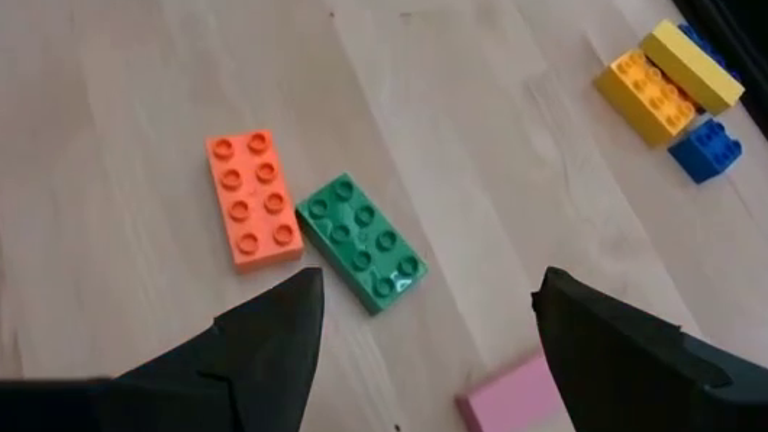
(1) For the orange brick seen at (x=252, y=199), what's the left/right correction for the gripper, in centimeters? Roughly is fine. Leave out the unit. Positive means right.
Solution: -7
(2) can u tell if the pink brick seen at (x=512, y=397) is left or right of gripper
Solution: right
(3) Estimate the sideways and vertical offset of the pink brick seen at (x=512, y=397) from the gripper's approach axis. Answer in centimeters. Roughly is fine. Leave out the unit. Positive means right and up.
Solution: [5, -11]
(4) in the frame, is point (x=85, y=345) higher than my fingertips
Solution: no
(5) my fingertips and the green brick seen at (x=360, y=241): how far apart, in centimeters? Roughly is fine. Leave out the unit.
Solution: 12
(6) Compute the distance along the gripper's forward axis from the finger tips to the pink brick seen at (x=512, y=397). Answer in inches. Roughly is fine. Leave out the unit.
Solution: 3
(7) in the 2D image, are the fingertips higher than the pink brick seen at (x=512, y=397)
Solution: yes
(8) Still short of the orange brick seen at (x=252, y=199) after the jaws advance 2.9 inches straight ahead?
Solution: yes
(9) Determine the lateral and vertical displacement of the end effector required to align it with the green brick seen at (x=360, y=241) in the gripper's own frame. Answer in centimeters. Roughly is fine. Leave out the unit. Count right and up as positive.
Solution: [-2, -4]
